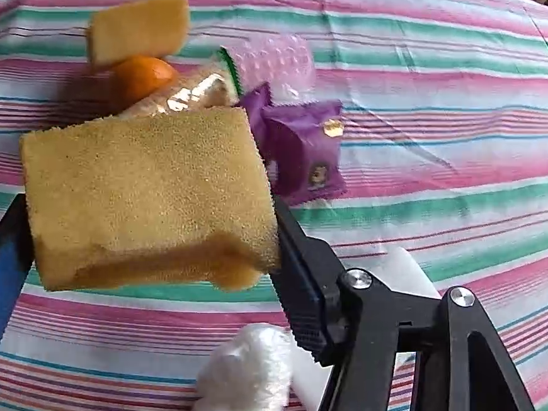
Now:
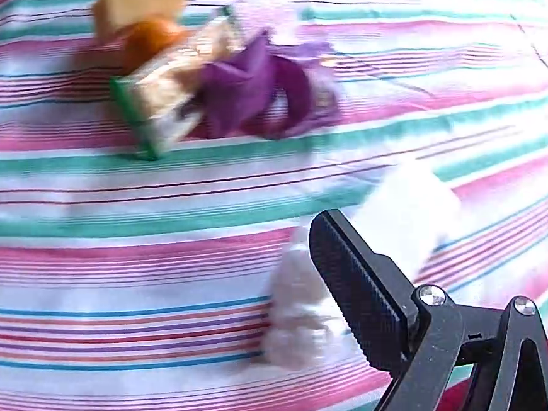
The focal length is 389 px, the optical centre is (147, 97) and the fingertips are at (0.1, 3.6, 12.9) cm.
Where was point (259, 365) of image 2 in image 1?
out of view
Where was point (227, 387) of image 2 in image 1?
out of view
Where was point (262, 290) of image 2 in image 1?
[195, 375]
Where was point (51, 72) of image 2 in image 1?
[38, 98]
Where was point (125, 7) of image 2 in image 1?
[112, 41]
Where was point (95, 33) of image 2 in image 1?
[88, 59]
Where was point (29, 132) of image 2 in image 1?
[4, 163]
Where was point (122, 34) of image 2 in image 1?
[110, 69]
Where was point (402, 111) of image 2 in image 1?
[416, 188]
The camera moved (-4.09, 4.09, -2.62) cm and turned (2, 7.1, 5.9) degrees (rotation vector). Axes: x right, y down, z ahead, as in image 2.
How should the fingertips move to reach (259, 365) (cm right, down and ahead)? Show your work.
In image 1: out of view, so can't triangulate
Estimated depth ~ 15.8 cm
Right of the camera ~ 5.7 cm
Down from the camera ~ 13.7 cm
From the fingertips = (right, down, depth) - fingertips = (5.7, 13.7, 15.8) - (0.1, 3.6, 12.9) = (5.6, 10.1, 2.9) cm
Would closing now pinch that exact spot? no
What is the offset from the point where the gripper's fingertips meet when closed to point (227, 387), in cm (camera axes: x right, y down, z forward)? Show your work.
In image 1: out of view, so can't triangulate
Estimated depth ~ 15.2 cm
Right of the camera ~ 4.0 cm
Down from the camera ~ 14.5 cm
From the fingertips = (right, down, depth) - fingertips = (4.0, 14.5, 15.2) - (0.1, 3.6, 12.9) = (3.9, 10.9, 2.3) cm
Would closing now pinch that exact spot? no
